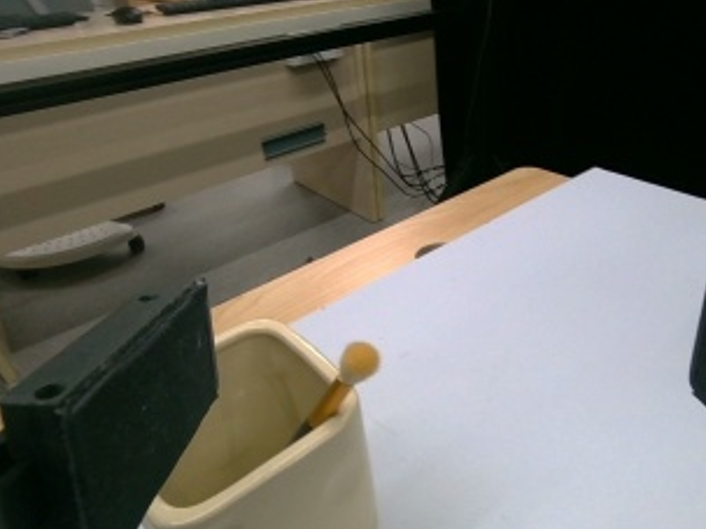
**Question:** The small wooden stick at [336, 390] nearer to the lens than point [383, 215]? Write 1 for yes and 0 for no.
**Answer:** 1

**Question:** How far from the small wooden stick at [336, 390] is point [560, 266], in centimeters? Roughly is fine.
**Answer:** 32 centimeters

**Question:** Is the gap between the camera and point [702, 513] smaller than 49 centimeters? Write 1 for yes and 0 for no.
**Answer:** 1

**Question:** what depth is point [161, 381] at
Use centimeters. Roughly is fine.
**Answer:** 8 centimeters

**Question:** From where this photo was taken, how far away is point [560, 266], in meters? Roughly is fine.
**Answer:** 0.43 meters

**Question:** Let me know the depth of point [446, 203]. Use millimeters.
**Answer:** 597 millimeters

